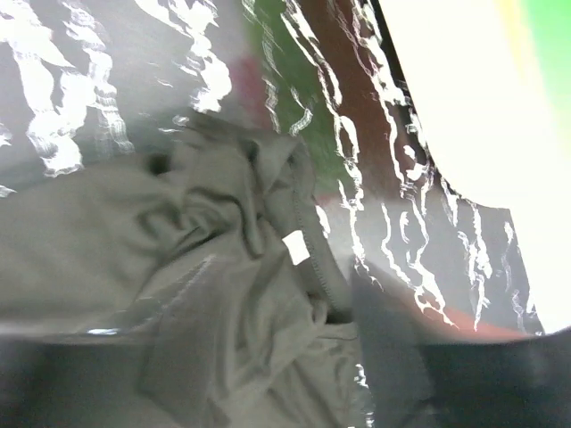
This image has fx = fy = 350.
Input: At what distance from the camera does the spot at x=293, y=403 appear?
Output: About 32 centimetres from the camera.
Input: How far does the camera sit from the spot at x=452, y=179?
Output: Depth: 34 centimetres.
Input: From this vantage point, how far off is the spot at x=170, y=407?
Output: Around 7 centimetres.
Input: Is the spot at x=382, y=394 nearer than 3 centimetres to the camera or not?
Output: No.
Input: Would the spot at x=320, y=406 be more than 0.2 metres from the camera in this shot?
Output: Yes.
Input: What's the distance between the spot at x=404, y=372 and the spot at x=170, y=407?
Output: approx 5 centimetres
